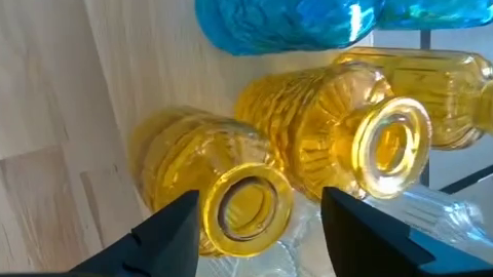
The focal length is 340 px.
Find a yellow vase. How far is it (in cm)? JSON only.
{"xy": [478, 101], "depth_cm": 16.1}
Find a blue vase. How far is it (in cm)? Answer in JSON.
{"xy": [277, 6], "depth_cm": 13.7}
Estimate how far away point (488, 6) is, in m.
0.153
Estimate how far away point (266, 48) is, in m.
0.170
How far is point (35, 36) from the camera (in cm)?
19.9
